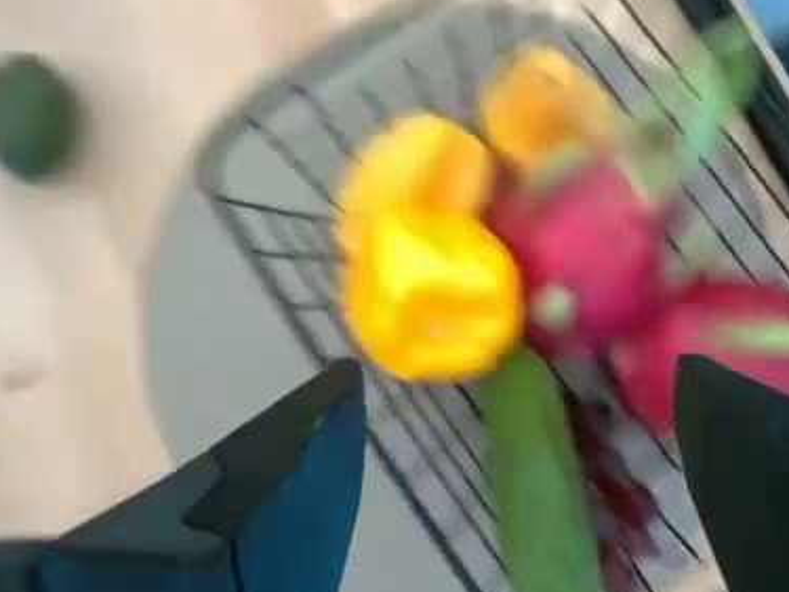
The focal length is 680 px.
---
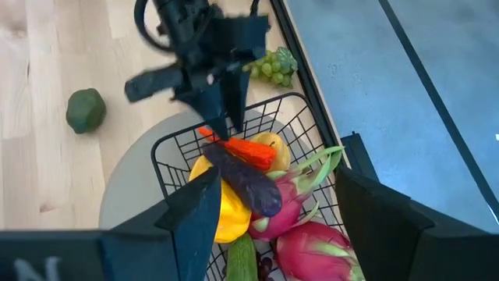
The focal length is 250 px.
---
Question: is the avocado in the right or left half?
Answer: left

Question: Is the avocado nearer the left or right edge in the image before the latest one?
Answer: left

